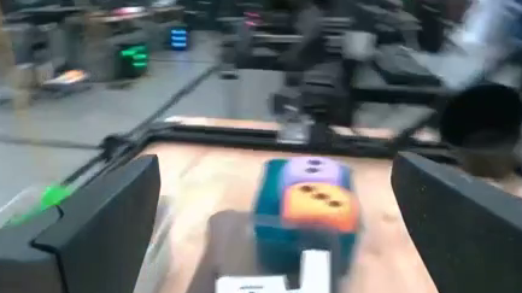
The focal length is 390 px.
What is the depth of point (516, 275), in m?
0.065
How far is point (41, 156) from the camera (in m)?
2.891
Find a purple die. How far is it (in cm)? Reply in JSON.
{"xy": [308, 170], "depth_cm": 54.0}
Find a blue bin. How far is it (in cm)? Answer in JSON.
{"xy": [280, 242], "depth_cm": 43.6}
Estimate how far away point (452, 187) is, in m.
0.081
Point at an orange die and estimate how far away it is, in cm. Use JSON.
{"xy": [318, 203], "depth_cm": 45.4}
